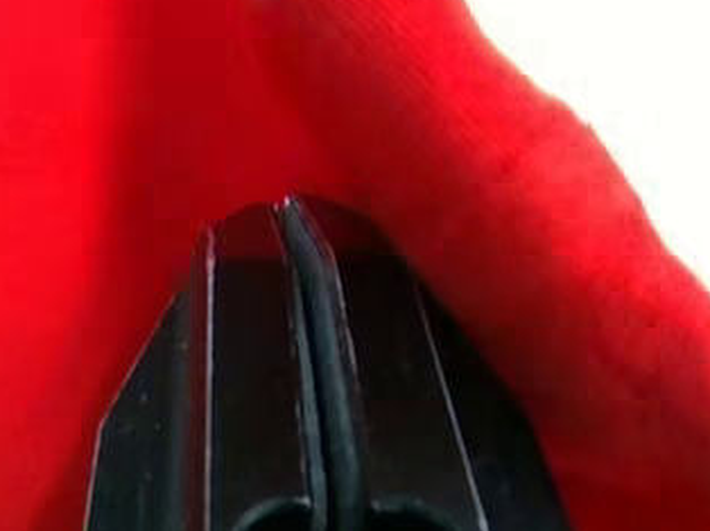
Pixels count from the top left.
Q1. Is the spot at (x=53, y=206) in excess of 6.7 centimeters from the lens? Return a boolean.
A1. true

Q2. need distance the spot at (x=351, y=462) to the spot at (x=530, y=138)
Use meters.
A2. around 0.027 meters

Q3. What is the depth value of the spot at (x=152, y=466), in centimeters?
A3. around 5.9 centimeters

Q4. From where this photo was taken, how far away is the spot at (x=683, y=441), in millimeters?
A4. around 65 millimeters

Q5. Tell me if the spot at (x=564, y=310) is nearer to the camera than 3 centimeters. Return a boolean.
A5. false

